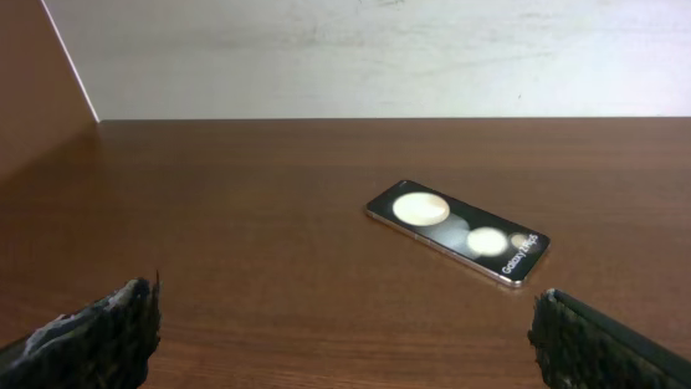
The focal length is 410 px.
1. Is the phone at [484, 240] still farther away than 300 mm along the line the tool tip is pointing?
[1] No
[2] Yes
1
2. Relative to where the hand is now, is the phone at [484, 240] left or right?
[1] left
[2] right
2
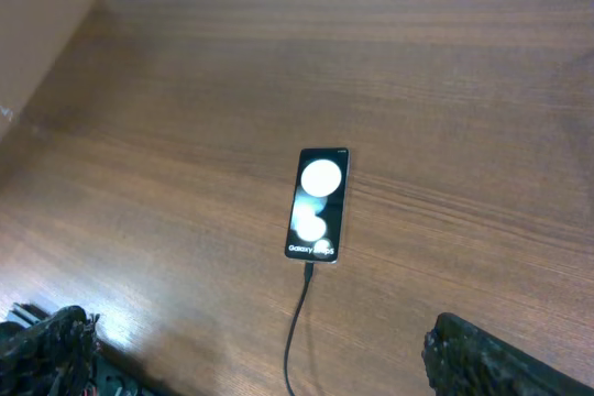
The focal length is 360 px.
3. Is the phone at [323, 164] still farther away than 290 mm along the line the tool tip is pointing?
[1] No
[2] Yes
2
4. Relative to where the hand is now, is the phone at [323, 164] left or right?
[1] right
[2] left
1
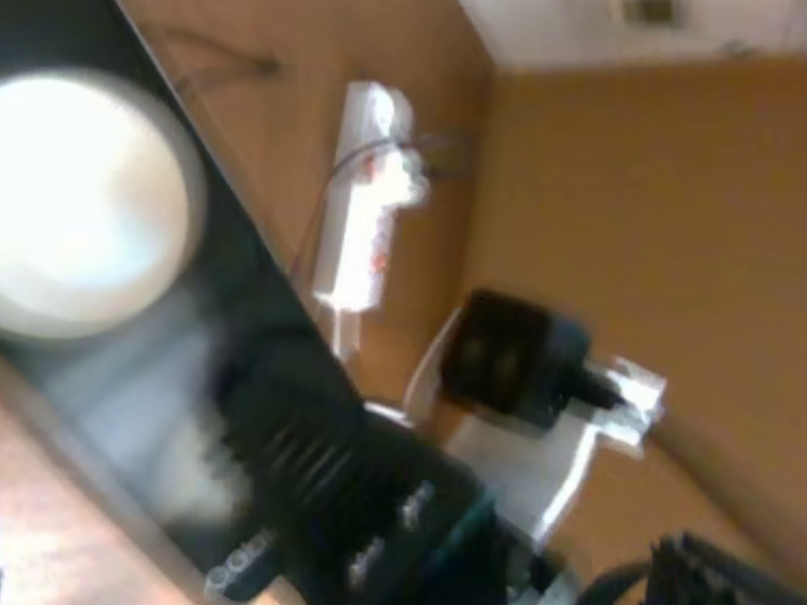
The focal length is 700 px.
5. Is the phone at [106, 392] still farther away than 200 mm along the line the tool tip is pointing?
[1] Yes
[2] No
2
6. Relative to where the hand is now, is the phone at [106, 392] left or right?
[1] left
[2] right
1
